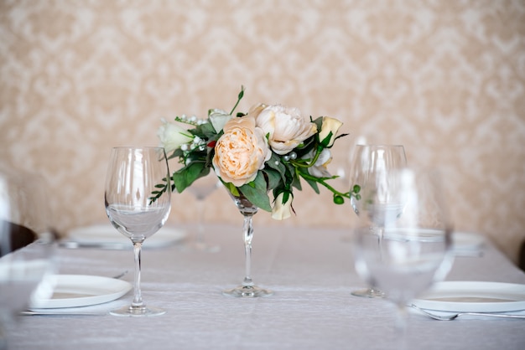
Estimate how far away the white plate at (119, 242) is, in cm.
186.3
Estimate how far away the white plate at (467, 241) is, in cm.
194.9
